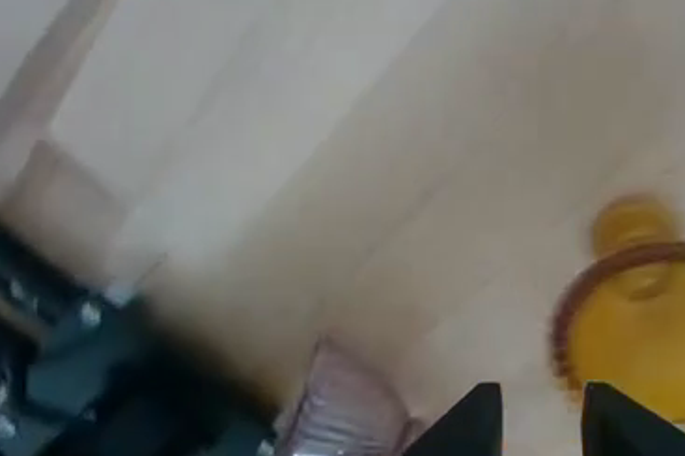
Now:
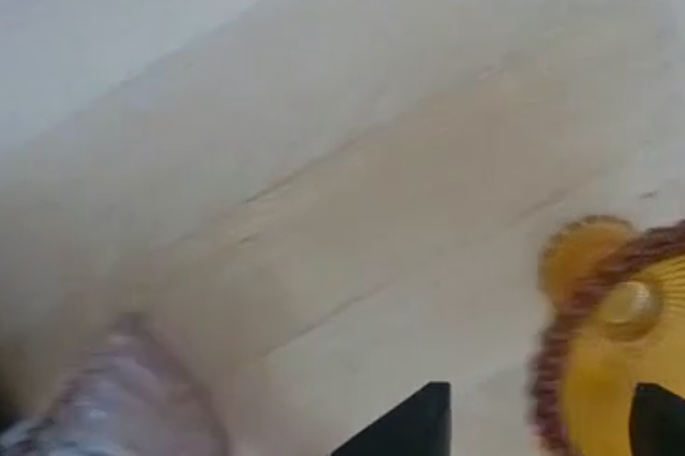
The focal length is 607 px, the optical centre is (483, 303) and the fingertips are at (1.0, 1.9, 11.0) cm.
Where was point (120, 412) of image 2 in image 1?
[336, 400]
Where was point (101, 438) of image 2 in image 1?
[331, 418]
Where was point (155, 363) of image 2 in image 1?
[347, 366]
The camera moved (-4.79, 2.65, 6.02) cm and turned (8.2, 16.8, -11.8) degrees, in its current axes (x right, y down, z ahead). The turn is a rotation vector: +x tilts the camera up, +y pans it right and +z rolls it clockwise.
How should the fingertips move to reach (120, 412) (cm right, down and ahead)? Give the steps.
In image 1: (336, 400)
Lens distortion: small
Corrected for the turn = (336, 400) rotated by (-8.2, -16.8, 11.8) degrees = (88, 453)
Shift in y = 453 - 412 = 41 px
Pixels from centre = 453 - 303 = 150 px
Depth = (focal length * move down - pixels from centre * move ahead) / shift = (607 * 2.65 - 150 * 6.02) / 41 = (1608.55 - 903) / 41 = 705.55 / 41 = 17.2 cm
Right of the camera = (x - centre x) * depth / focal length = (120 - 483) * 17.2 / 607 = -10.3 cm
Down from the camera = (y - centre y) * depth / focal length = (412 - 303) * 17.2 / 607 = 3.1 cm
Offset = (right, down, depth) - fingertips = (-10.3, 3.1, 17.2) - (1.0, 1.9, 11.0) = (-11.3, 1.2, 6.2) cm
Between the fingers? no
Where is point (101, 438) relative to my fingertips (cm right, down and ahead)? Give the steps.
In image 1: (331, 418)
Lens distortion: small
Corrected for the turn = (331, 418) rotated by (-8.2, -16.8, 11.8) degrees = (75, 473)
Shift in y = 473 - 438 = 35 px
Pixels from centre = 473 - 303 = 170 px
Depth = (focal length * move down - pixels from centre * move ahead) / shift = (607 * 2.65 - 170 * 6.02) / 35 = (1608.55 - 1023.4) / 35 = 585.15 / 35 = 16.7 cm
Right of the camera ≈ -10.7 cm
Down from the camera ≈ 3.8 cm
Offset = (right, down, depth) - fingertips = (-10.7, 3.8, 16.7) - (1.0, 1.9, 11.0) = (-11.7, 1.9, 5.7) cm
Between the fingers? no
